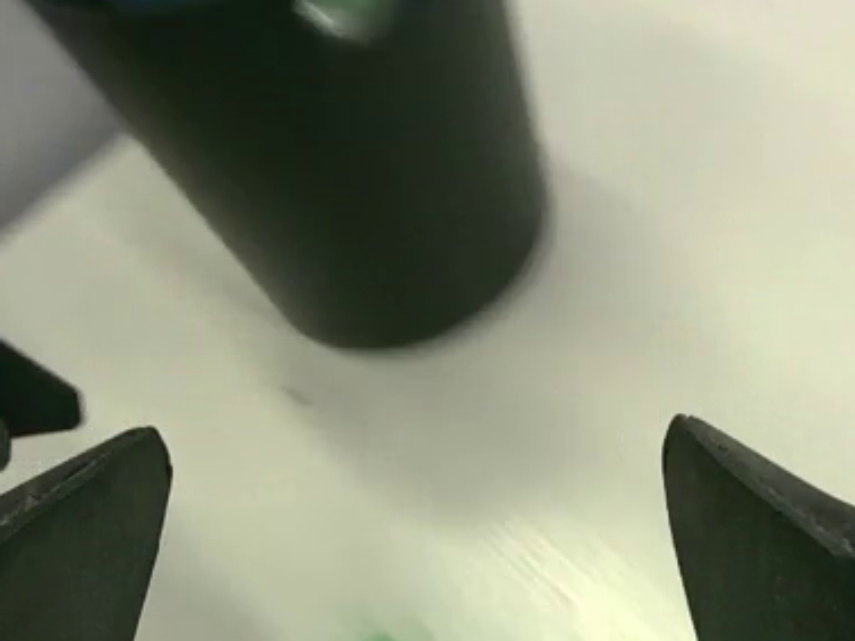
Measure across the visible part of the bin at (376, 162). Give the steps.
Physical span ≈ 16.3 cm
Edges: (107, 98), (507, 9)
Apparent span = √((507 − 107)² + (98 − 9)²) = 410 px
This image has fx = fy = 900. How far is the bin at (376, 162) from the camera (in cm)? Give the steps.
Distance from the camera = focal length × physical span / apparent span = 900 × 16.3 / 410 = 35.8 cm
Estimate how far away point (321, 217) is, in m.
0.389
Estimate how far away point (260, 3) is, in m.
0.292
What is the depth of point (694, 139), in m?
0.524
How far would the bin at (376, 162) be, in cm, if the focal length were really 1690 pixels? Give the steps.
Distance from the camera = focal length × physical span / apparent span = 1690 × 16.3 / 410 = 67.2 cm
